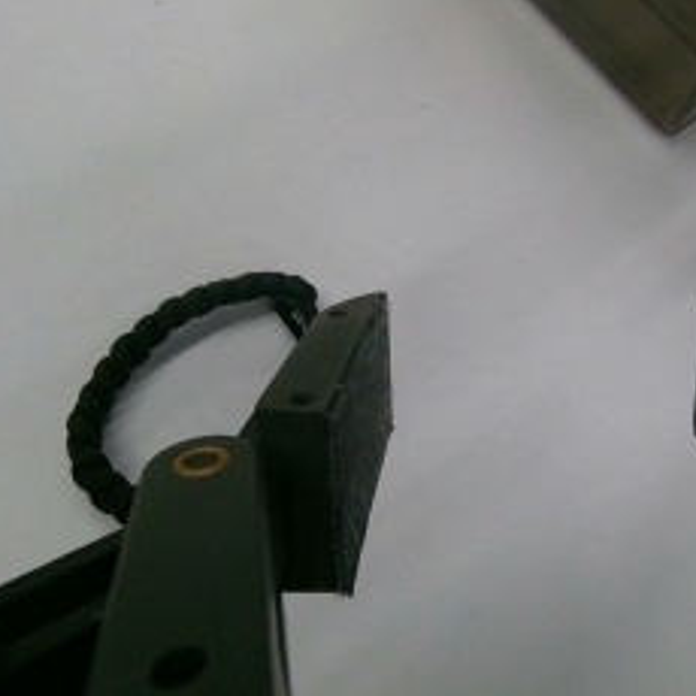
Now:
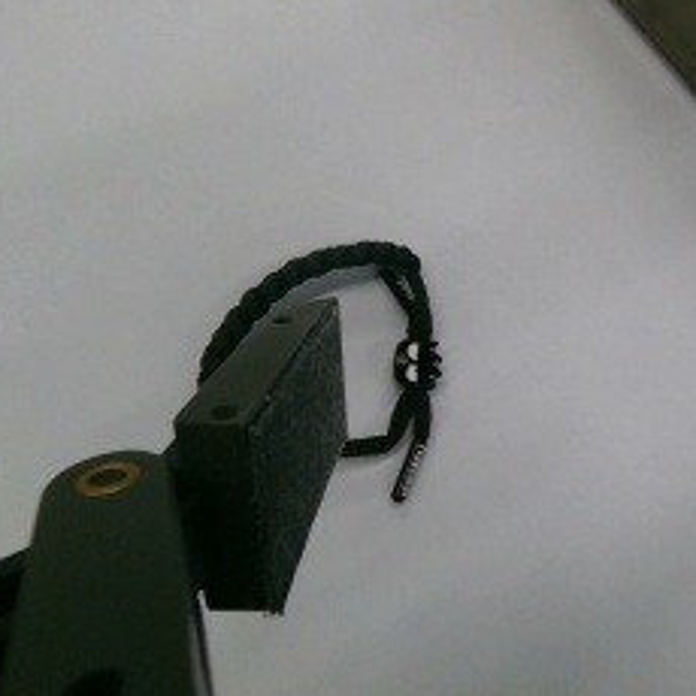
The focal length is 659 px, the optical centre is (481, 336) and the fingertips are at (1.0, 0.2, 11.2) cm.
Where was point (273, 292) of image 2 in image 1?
[149, 336]
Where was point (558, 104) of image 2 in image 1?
[473, 106]
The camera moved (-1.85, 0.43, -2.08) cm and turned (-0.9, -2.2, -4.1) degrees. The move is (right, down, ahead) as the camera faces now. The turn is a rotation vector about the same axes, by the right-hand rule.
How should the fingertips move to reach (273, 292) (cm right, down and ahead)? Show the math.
Same point in image 1: (149, 336)
Lens distortion: small
Without the rotation = (149, 336) rotated by (0.9, 2.2, 4.1) degrees = (181, 303)
Disparity in x = 181 − 273 = -92 px
Pixels from centre = 181 − 481 = -300 px
Depth = (focal length × move right − pixels from centre × move ahead) / disparity = (659 × (-1.85) − (-300) × (-2.08)) / (-92) = (-1219.15 − 624) / (-92) = -1843.15 / (-92) = 20.0 cm
Right of the camera = (x − centre x) × depth / focal length = (273 − 481) × 20.0 / 659 = -6.3 cm
Down from the camera = (y − centre y) × depth / focal length = (292 − 336) × 20.0 / 659 = -1.3 cm
From the fingertips = (right, down, depth) − fingertips = (-6.3, -1.3, 20.0) − (1.0, 0.2, 11.2) = (-7.3, -1.5, 8.8) cm
Between the fingers? no
